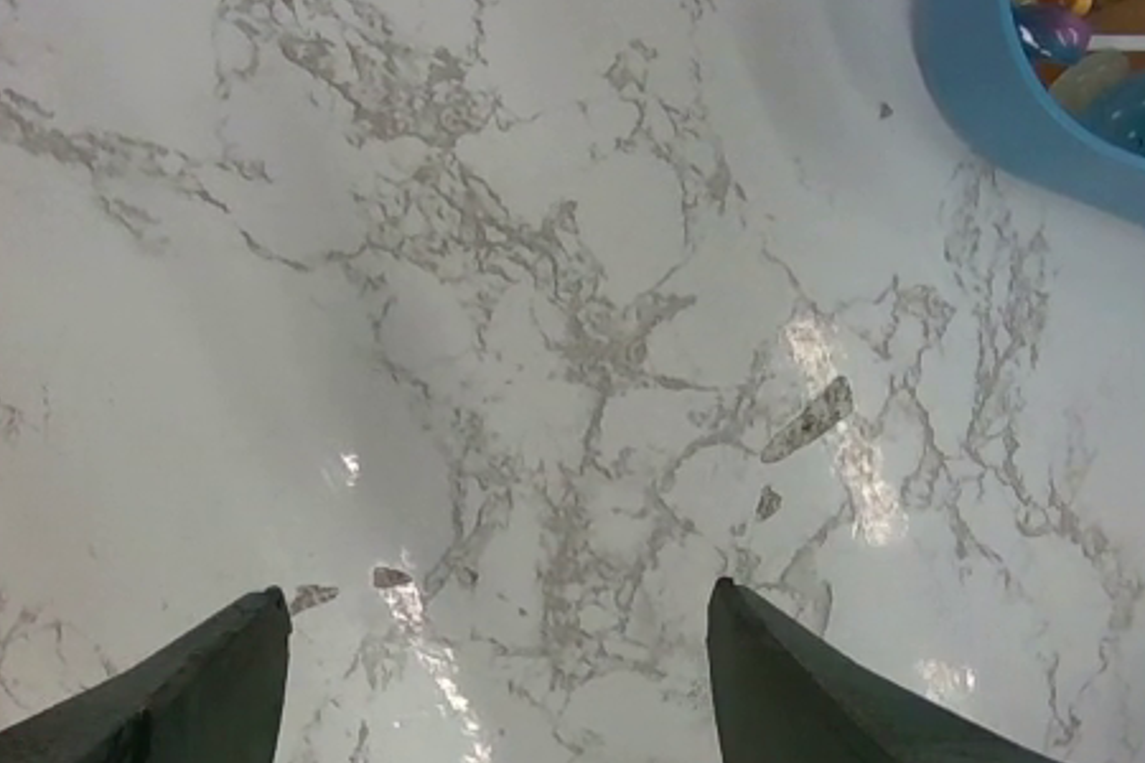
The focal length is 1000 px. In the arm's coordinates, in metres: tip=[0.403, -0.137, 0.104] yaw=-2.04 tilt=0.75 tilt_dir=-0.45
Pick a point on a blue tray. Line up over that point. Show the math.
Blue tray: pixel (985, 90)
Where the gripper would land: (505, 518)
Gap right in the image ~ 0.096 m
Gap up in the image ~ 0.090 m
Image right, in the arm's axes = (cos(yaw), sin(yaw)) = (cos(-2.04), sin(-2.04)) = (-0.452, -0.892)
Image up, in the arm's axes = (-sin(yaw), cos(yaw)) = (0.892, -0.452)
Move = gap right * image right + gap up * image up = 0.096 * (-0.452, -0.892) + 0.090 * (0.892, -0.452) = (0.037, -0.126) m
New position = tip + move = (0.403, -0.137) + (0.037, -0.126) = (0.440, -0.263) m
Length of the move = sqrt(0.037**2 + (-0.126)**2) = 0.131 m
Already lined up (within 0.02 m)? 0.131 >= 0.02, so no
